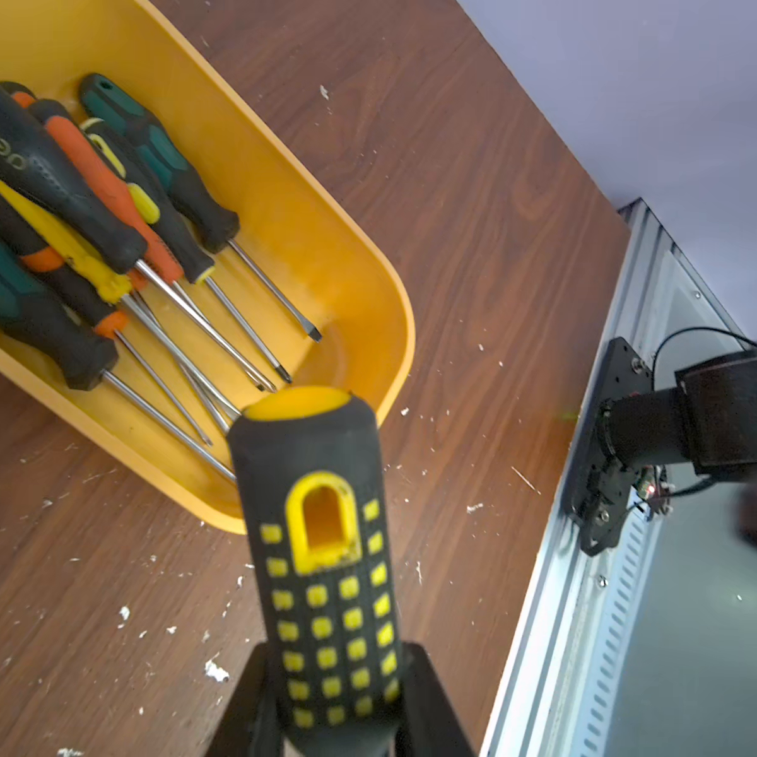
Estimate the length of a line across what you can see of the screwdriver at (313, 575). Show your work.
True span ≈ 2.1 cm
Edges: (258, 584), (390, 564)
Span in pixels = sqrt((390 - 258)^2 + (584 - 564)^2) = 134 px
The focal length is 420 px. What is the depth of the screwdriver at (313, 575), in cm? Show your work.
Distance from the camera = focal length * true span / span in pixels = 420 * 2.1 / 134 = 6.6 cm
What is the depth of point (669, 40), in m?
0.409
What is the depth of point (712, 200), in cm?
49.1
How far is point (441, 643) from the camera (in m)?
0.293
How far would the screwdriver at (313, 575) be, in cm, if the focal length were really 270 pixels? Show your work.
Distance from the camera = focal length * true span / span in pixels = 270 * 2.1 / 134 = 4.2 cm
